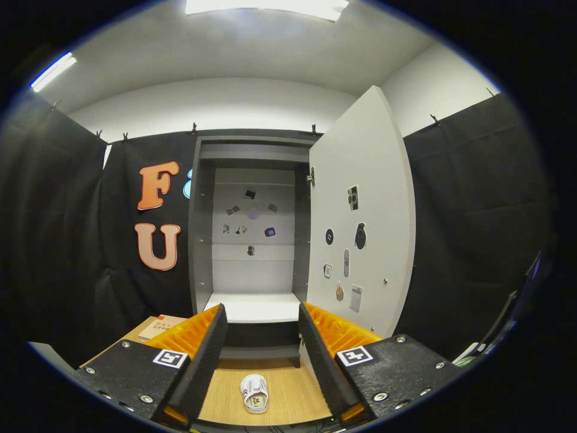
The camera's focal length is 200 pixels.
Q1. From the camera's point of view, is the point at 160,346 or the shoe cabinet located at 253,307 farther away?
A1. the shoe cabinet located at 253,307

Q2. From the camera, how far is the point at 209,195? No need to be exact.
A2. 67 cm

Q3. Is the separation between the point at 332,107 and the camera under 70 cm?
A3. no

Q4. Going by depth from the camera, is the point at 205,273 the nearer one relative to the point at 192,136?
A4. yes

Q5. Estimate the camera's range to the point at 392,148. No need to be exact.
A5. 23 cm

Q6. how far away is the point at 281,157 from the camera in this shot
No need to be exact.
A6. 57 cm

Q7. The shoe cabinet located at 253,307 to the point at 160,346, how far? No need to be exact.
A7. 59 cm

